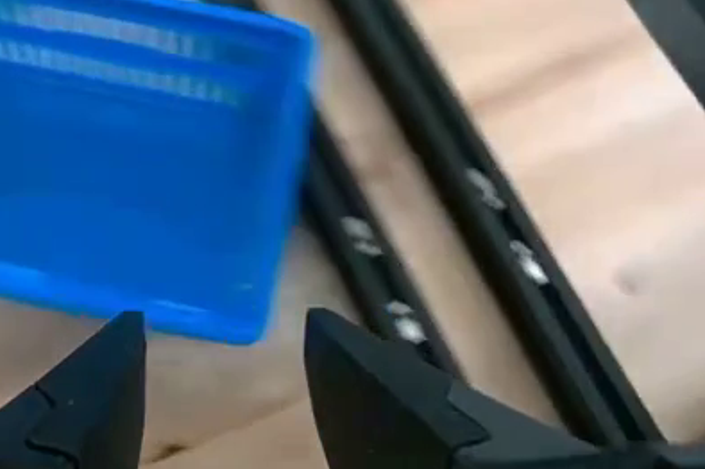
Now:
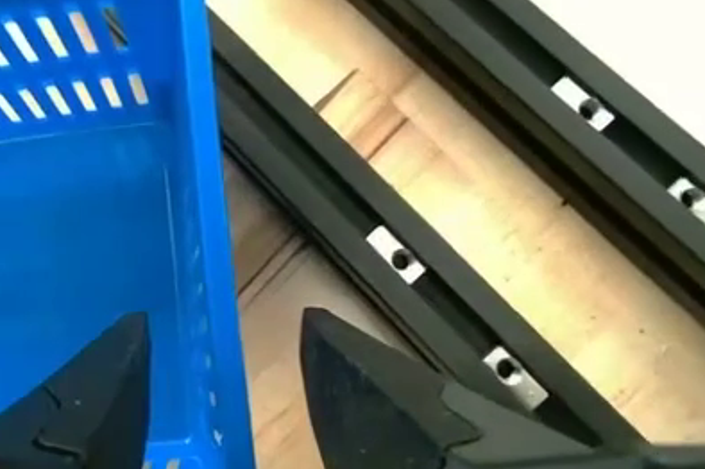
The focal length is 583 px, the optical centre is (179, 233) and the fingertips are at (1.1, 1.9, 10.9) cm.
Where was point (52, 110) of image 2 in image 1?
[180, 89]
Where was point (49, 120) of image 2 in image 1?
[174, 94]
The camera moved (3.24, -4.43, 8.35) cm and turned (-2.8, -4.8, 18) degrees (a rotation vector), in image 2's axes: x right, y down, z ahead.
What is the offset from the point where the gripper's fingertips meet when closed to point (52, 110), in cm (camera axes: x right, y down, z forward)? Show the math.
Same point in image 1: (180, 89)
Lens distortion: small
Without the rotation = (180, 89) rotated by (2.8, 4.8, -18) degrees = (179, 58)
Disparity in x = 179 - 52 = 127 px
Pixels from centre = 179 - 179 = 0 px
Depth = (focal length × move right - pixels from centre × move ahead) / disparity = (583 × 3.24 - 0 × 8.35) / 127 = (1888.92 - 0) / 127 = 1888.92 / 127 = 14.9 cm
Right of the camera = (x - centre x) × depth / focal length = (52 - 179) × 14.9 / 583 = -3.2 cm
Down from the camera = (y - centre y) × depth / focal length = (110 - 233) × 14.9 / 583 = -3.1 cm
From the fingertips = (right, down, depth) - fingertips = (-3.2, -3.1, 14.9) - (1.1, 1.9, 10.9) = (-4.3, -5.0, 4.0) cm
Is that point where the fingertips would close? no
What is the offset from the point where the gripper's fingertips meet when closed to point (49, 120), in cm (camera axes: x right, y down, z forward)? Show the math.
Same point in image 1: (174, 94)
Lens distortion: small
Without the rotation = (174, 94) rotated by (2.8, 4.8, -18) degrees = (175, 65)
Disparity in x = 175 - 49 = 126 px
Pixels from centre = 175 - 179 = -4 px
Depth = (focal length × move right - pixels from centre × move ahead) / disparity = (583 × 3.24 - (-4) × 8.35) / 126 = (1888.92 - (-33.4)) / 126 = 1922.32 / 126 = 15.3 cm
Right of the camera = (x - centre x) × depth / focal length = (49 - 179) × 15.3 / 583 = -3.4 cm
Down from the camera = (y - centre y) × depth / focal length = (120 - 233) × 15.3 / 583 = -3.0 cm
From the fingertips = (right, down, depth) - fingertips = (-3.4, -3.0, 15.3) - (1.1, 1.9, 10.9) = (-4.5, -4.9, 4.4) cm
Is that point where the fingertips would close? no
